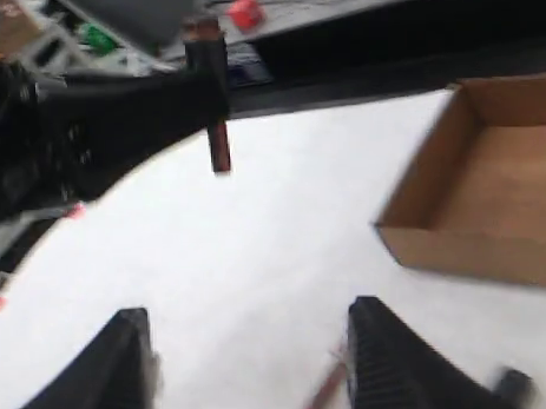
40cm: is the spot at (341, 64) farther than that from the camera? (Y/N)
Y
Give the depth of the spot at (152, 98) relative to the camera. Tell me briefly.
26.5cm or so.
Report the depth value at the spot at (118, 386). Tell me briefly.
10.0cm, roughly.
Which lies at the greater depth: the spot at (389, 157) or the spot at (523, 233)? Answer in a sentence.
I'd go with the spot at (389, 157).
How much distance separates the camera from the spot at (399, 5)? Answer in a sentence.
It's about 68.4cm away.
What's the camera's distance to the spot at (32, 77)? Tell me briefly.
Looks like 24.8cm.
